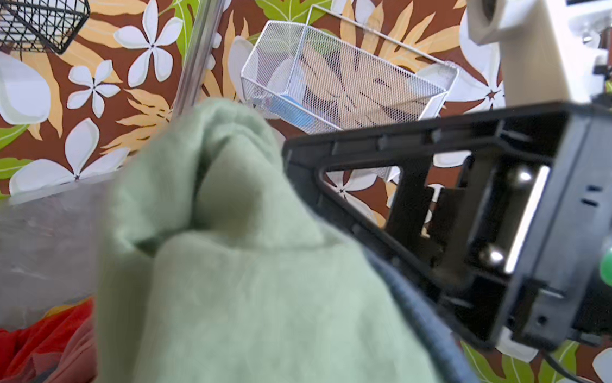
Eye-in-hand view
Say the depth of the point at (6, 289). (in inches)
16.8 in

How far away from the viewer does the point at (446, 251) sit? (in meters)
0.112 m

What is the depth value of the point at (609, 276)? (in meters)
0.136 m

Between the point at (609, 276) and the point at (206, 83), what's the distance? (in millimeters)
763 mm

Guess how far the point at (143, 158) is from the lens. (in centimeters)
8.1 cm

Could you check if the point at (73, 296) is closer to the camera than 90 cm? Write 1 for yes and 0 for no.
1

